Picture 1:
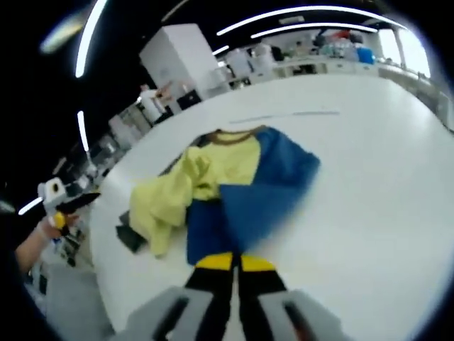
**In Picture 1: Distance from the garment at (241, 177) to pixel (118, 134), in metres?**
6.306 m

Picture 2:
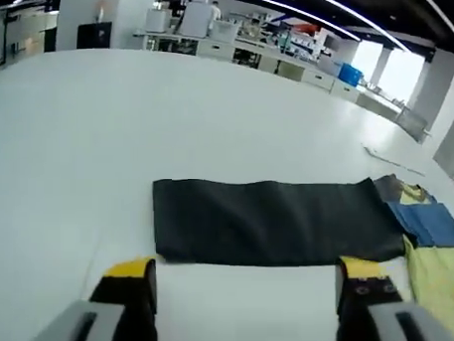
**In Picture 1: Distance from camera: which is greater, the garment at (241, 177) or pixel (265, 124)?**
pixel (265, 124)

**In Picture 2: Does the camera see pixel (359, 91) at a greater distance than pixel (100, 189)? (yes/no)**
yes

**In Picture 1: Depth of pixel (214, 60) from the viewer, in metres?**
2.397 m

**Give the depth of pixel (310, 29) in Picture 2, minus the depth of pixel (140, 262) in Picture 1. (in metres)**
4.796 m

